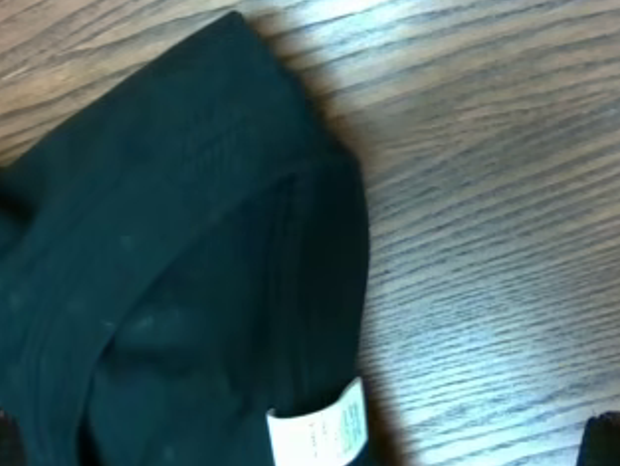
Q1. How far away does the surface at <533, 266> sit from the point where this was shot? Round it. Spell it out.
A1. Eight inches.

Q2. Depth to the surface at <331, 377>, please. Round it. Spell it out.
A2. Nine inches.

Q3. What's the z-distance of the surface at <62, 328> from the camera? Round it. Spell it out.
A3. Ten inches.

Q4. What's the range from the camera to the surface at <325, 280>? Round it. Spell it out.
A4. Nine inches.

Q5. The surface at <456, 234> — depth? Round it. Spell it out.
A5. Eight inches.

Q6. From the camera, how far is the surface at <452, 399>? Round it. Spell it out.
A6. Nine inches.

